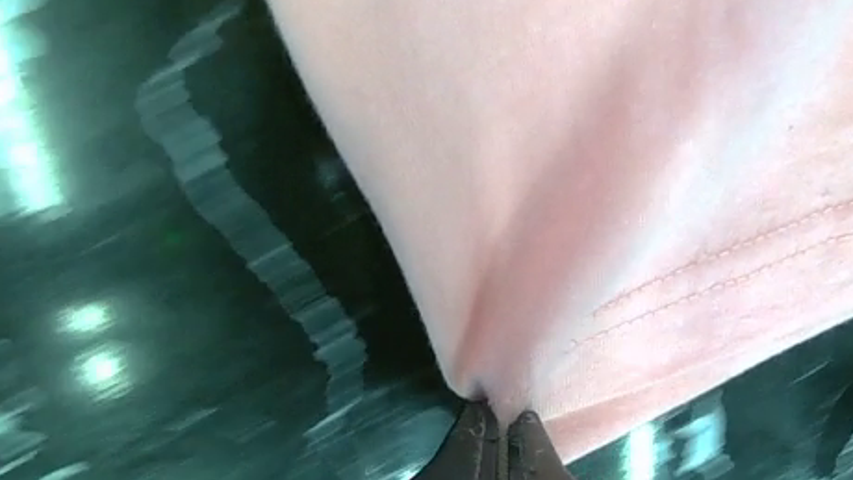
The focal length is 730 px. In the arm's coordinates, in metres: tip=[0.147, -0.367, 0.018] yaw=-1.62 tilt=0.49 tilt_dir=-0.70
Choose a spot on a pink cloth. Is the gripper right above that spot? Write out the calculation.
Pink cloth: at (657, 128)
Spot straight below the gripper: (500, 423)
Offset right in the picture ≈ 0.027 m
Offset up in the picture ≈ 0.060 m
Picture right, in the arm's axes = (cos(yaw), sin(yaw)) = (cos(-1.62), sin(-1.62)) = (-0.049, -0.999)
Picture up, in the arm's axes = (-sin(yaw), cos(yaw)) = (0.999, -0.049)
Move = offset right × picture right + offset up × picture up = 0.027 × (-0.049, -0.999) + 0.060 × (0.999, -0.049) = (0.059, -0.030) m
New position = tip + move = (0.147, -0.367) + (0.059, -0.030) = (0.206, -0.397) m
Length of the move = √(0.059² + (-0.030)²) = 0.066 m
Lined up (within 0.02 m)? 0.066 ≥ 0.02, so no
